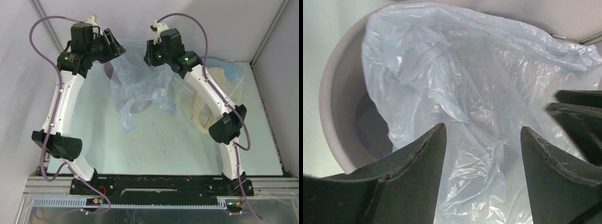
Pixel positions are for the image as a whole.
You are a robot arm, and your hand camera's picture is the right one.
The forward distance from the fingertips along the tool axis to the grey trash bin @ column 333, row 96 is 2 in.
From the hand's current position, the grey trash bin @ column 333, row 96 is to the left.
